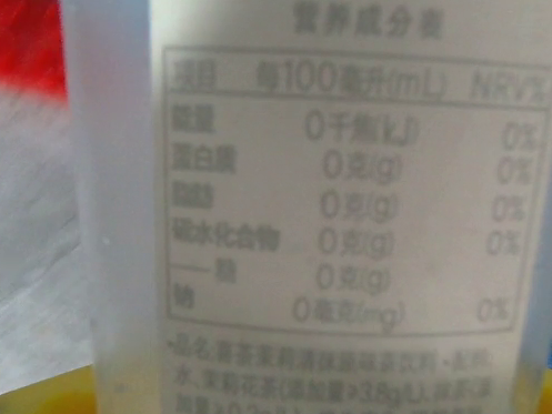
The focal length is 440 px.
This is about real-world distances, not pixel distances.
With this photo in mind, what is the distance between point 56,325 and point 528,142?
0.166m

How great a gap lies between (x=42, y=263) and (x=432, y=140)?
0.157m

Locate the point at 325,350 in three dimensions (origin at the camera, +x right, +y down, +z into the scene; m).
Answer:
(0.005, 0.014, 0.043)

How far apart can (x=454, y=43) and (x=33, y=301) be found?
16.5cm

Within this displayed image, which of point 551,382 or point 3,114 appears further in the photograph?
point 3,114

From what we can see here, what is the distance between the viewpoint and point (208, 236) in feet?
0.142

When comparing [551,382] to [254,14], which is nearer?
[254,14]

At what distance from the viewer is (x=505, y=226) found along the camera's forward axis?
0.043 meters

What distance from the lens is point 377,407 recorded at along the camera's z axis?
0.044 m

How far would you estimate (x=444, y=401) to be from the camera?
0.144ft

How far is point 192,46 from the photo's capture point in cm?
4.1

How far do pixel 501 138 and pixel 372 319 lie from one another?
0.022 meters

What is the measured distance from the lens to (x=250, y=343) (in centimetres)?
4.4

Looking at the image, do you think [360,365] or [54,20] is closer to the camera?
[360,365]

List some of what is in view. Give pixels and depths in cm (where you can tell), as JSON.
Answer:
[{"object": "pale bottle", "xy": [107, 211]}, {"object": "matt printed label", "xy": [353, 211], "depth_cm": 4.1}]

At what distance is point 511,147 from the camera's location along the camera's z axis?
0.041 meters

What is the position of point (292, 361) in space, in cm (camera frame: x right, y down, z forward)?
(0.2, 1.5, 4.4)

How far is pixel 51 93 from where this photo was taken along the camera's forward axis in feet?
0.510
